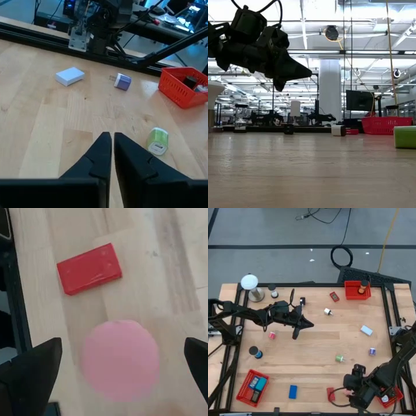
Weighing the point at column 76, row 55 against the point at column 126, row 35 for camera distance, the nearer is the point at column 76, row 55.
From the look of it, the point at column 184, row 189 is 38 mm from the camera.
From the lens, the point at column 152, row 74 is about 575 mm away.
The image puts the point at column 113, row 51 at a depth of 586 mm.
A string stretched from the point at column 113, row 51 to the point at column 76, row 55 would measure 129 mm.
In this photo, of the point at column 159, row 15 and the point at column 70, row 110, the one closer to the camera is the point at column 70, row 110.
